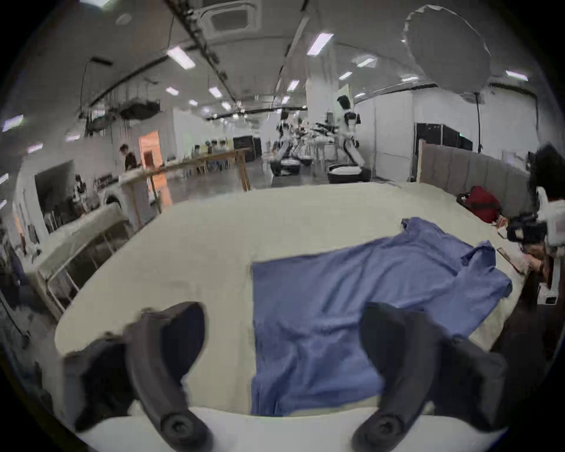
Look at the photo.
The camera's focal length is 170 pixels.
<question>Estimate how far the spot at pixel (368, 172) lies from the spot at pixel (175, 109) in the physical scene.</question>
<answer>707.5cm</answer>
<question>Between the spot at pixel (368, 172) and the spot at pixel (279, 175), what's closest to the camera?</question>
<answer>the spot at pixel (368, 172)</answer>
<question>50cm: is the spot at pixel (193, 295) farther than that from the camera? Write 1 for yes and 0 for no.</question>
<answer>0</answer>
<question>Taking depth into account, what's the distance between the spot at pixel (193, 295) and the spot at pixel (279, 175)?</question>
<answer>362.8cm</answer>
